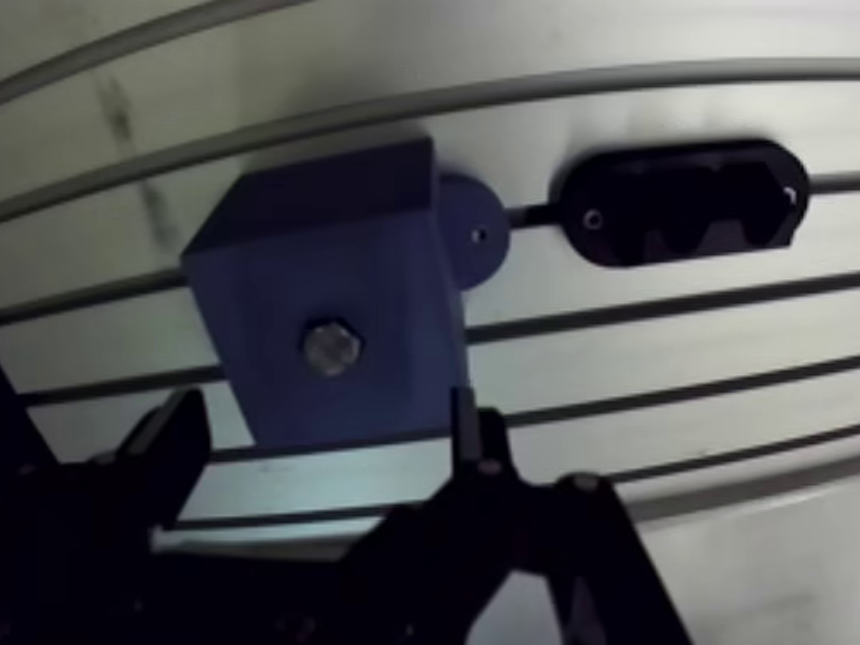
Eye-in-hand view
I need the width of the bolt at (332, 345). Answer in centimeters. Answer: 1.7
